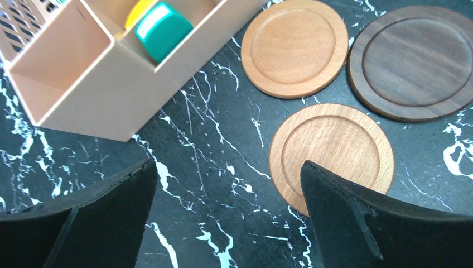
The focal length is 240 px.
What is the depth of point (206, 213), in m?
0.211
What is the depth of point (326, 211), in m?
0.111
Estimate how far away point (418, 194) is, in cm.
16.7
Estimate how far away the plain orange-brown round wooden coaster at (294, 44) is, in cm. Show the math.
Actual size ≈ 8.8 cm
Edges: (241, 49), (347, 49)
Size in the image = 347 − 241 = 106 px
Depth = focal length × actual size ÷ size in the image = 240 × 8.8 ÷ 106 = 19.9 cm
